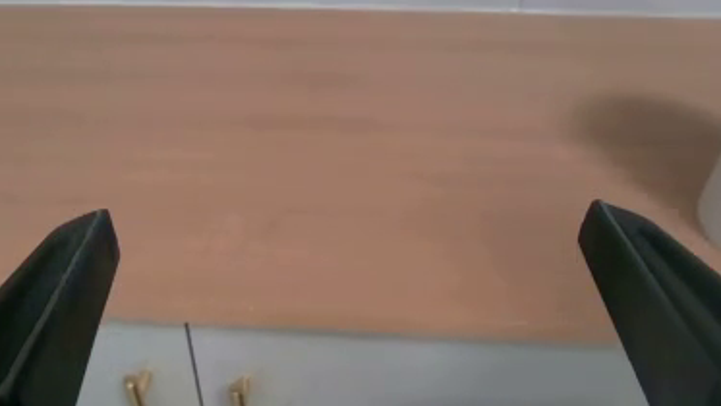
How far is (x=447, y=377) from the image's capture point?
45.9 centimetres

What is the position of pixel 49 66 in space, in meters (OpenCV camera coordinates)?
(-0.358, -0.157, 0.713)

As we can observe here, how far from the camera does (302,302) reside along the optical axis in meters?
0.420

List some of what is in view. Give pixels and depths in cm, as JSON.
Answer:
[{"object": "wooden countertop", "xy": [327, 113], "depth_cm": 64.7}]

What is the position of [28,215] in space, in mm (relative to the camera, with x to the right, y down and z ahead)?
(-264, 9, 482)

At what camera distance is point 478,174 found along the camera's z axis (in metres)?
0.564

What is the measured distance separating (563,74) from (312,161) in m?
0.345

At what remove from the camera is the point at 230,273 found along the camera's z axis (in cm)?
43.9

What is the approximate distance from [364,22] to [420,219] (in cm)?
44.7

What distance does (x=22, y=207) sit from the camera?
492 millimetres

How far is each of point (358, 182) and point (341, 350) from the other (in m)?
0.162

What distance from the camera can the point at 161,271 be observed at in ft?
1.431

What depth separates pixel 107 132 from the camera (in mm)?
593

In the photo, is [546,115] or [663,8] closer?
[546,115]

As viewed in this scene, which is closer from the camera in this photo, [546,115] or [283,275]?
[283,275]

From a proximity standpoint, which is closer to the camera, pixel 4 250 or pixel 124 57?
pixel 4 250

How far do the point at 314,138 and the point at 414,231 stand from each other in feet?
0.527

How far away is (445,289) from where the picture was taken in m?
0.440
